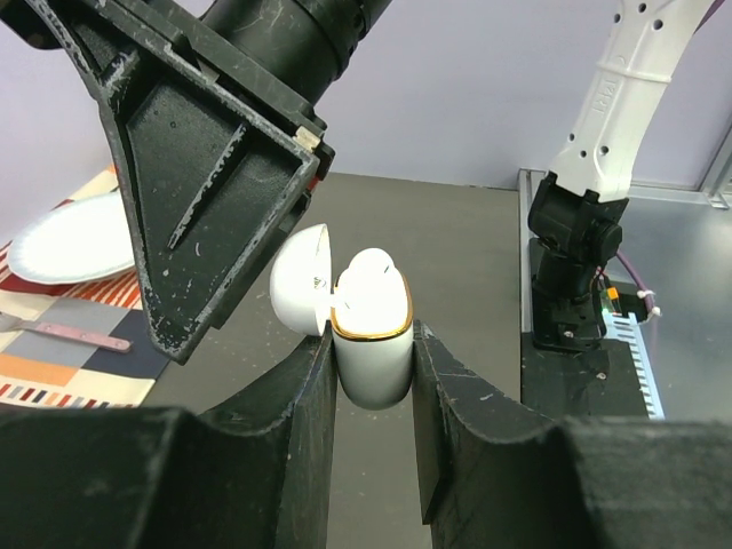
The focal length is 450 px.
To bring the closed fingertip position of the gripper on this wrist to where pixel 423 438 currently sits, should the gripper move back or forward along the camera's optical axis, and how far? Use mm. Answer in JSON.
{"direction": "back", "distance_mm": 42}

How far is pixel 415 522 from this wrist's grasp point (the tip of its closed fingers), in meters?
0.269

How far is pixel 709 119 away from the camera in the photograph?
658 millimetres

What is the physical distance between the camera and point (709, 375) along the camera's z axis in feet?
1.479

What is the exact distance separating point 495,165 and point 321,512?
0.756 meters

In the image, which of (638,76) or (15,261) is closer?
(638,76)

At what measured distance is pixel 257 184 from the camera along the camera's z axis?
141 mm

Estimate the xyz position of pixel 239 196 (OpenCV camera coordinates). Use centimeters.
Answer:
(-4.2, -2.5, 14.1)

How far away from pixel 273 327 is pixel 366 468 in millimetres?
197

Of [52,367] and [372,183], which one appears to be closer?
[52,367]

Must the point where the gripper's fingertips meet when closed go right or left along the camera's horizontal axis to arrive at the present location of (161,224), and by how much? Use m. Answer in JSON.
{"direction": "left", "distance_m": 0.067}

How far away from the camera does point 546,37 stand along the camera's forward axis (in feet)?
2.109

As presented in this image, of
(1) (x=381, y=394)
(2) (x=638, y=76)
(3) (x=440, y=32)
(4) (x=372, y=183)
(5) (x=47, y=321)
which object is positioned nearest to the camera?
(1) (x=381, y=394)

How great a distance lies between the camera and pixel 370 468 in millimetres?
384

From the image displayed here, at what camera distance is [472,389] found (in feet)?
0.297

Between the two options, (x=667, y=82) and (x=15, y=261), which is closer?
(x=667, y=82)

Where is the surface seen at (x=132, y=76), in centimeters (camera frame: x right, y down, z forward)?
(-7.0, -5.8, 12.9)

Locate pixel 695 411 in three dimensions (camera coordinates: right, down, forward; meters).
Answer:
(0.308, 0.129, 0.420)

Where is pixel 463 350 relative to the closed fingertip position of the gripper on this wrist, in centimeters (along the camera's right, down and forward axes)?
(9.8, 6.2, 33.2)

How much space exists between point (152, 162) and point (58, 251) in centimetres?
57.0

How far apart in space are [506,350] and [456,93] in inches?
17.40

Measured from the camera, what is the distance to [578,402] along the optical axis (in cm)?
42.6

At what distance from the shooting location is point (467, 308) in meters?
0.530

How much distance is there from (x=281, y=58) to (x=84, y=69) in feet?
0.231

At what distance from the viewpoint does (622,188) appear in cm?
42.1

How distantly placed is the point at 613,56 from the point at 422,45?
1.215 ft

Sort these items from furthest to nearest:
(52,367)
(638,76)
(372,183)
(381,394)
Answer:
(372,183) > (52,367) > (638,76) > (381,394)
